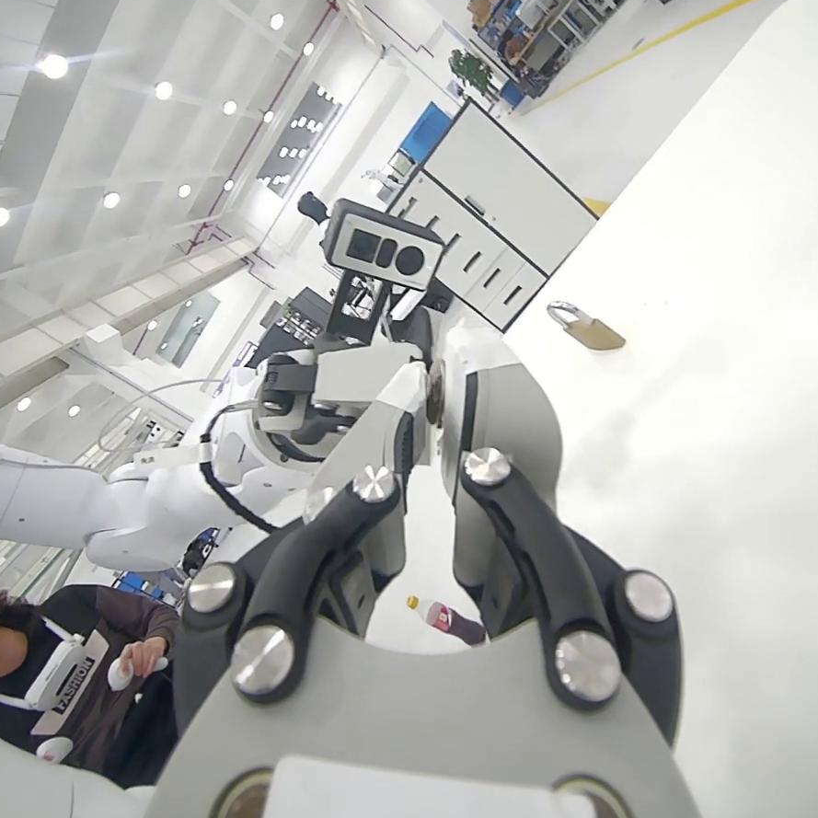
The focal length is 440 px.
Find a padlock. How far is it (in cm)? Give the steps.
Location: (578, 324)
Opposite edges: (549, 304), (616, 349)
Size in the image = sqrt((616 - 549)^2 + (349 - 304)^2) = 81 px
Real size: about 6.6 cm
Depth = focal length * real size / size in the image = 440 * 6.6 / 81 = 35.9 cm
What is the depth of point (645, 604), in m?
0.07
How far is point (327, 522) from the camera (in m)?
0.08
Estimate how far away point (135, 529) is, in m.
0.43
